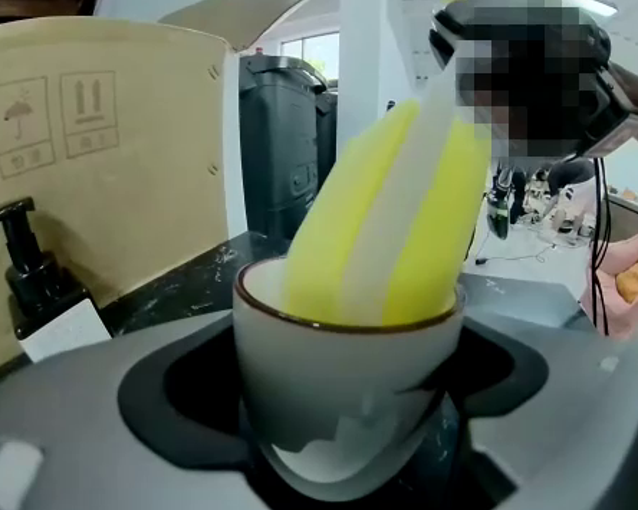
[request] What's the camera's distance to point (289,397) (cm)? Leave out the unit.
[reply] 6.9
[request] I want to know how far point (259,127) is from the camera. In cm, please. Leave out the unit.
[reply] 67.4
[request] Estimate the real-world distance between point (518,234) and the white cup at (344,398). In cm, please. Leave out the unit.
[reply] 335.2
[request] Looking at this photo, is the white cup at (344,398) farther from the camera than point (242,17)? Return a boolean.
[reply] false
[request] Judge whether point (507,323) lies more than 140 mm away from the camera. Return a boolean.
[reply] false
